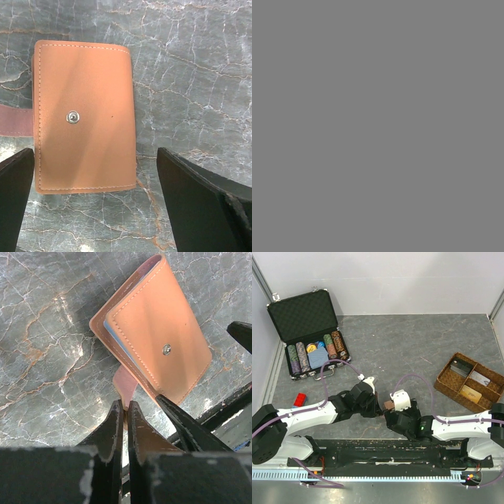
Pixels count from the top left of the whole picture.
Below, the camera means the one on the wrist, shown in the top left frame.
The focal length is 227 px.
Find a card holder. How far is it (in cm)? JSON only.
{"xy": [86, 116], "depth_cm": 15.7}
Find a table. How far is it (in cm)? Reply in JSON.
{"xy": [218, 79], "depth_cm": 19.2}
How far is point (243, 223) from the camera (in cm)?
6.2
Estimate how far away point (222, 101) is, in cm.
19.1
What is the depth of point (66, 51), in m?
0.156
